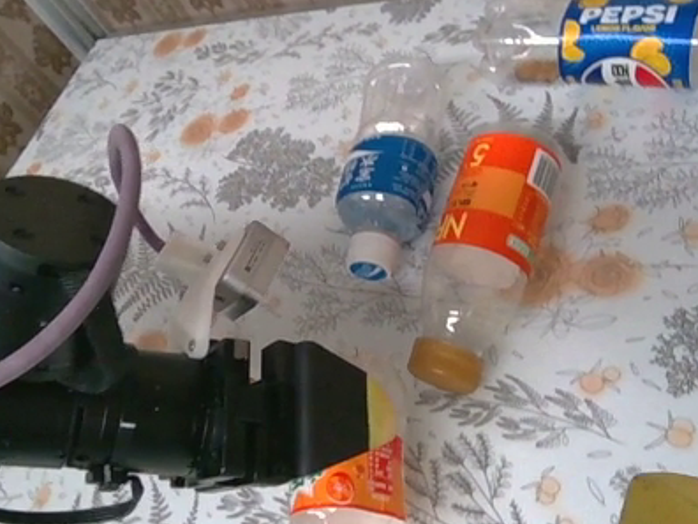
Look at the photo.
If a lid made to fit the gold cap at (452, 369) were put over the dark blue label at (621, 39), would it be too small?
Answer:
yes
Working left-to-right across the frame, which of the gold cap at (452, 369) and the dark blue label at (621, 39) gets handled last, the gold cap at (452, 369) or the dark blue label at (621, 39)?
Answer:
the dark blue label
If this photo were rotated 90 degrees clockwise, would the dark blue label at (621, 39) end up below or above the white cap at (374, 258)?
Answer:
below
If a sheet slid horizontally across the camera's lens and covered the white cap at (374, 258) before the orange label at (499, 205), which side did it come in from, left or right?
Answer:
left
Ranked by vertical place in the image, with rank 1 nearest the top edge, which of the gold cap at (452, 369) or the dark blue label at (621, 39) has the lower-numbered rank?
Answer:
the dark blue label
